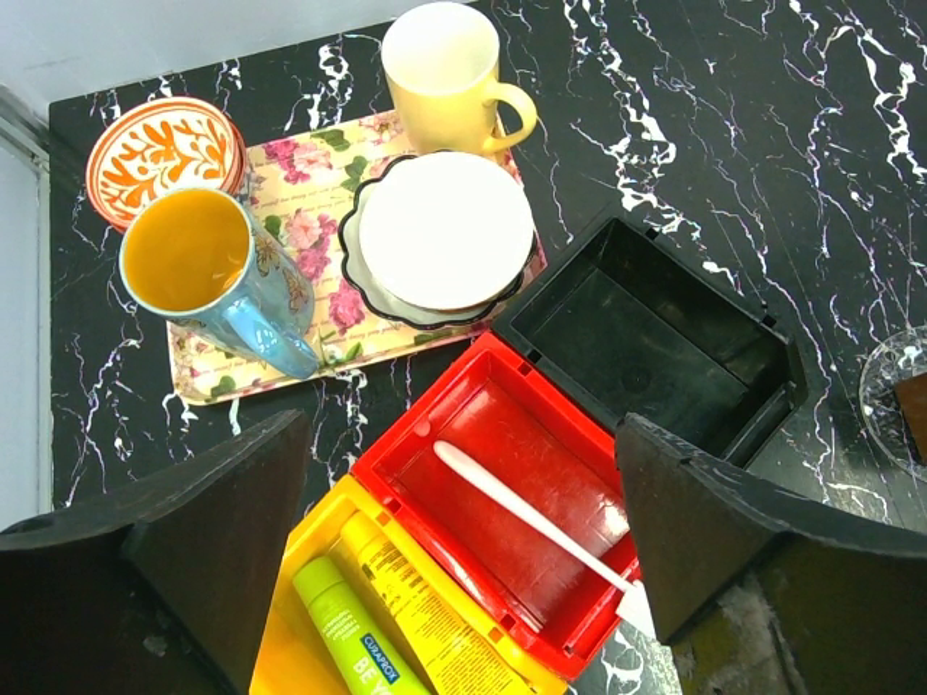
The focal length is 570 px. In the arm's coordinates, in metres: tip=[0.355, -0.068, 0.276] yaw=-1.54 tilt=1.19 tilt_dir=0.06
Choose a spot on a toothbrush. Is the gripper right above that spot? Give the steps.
Toothbrush: at (632, 608)
Spot straight below the gripper: (487, 494)
Error right in the picture ≈ 0.085 m
Error up in the picture ≈ -0.067 m
Picture right, in the arm's axes = (cos(yaw), sin(yaw)) = (cos(-1.54), sin(-1.54)) = (0.031, -1.000)
Picture up, in the arm's axes = (-sin(yaw), cos(yaw)) = (1.000, 0.031)
Move = error right · picture right + error up · picture up = 0.085 · (0.031, -1.000) + (-0.067) · (1.000, 0.031) = (-0.064, -0.087) m
New position = tip + move = (0.355, -0.068) + (-0.064, -0.087) = (0.291, -0.155) m
Distance to move = √((-0.064)² + (-0.087)²) = 0.108 m
Lined up (within 0.02 m)? 0.108 ≥ 0.02, so no
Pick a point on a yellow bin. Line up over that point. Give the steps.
Yellow bin: at (294, 662)
Spot straight below the gripper: (487, 494)
Error right in the picture ≈ -0.118 m
Error up in the picture ≈ -0.102 m
Picture right, in the arm's axes = (cos(yaw), sin(yaw)) = (cos(-1.54), sin(-1.54)) = (0.031, -1.000)
Picture up, in the arm's axes = (-sin(yaw), cos(yaw)) = (1.000, 0.031)
Move = error right · picture right + error up · picture up = -0.118 · (0.031, -1.000) + (-0.102) · (1.000, 0.031) = (-0.106, 0.115) m
New position = tip + move = (0.355, -0.068) + (-0.106, 0.115) = (0.249, 0.047) m
Distance to move = √((-0.106)² + 0.115²) = 0.156 m
Already lined up (within 0.02 m)? 0.156 ≥ 0.02, so no
